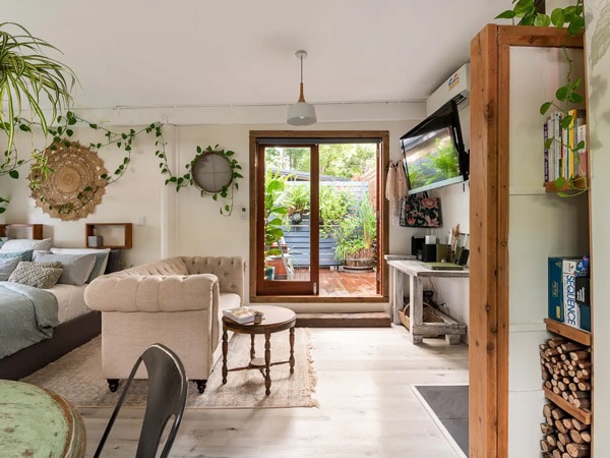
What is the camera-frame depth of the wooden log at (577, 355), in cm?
128.7
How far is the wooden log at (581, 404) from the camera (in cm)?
125.6
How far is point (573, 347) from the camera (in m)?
1.348
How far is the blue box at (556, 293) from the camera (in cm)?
140.3
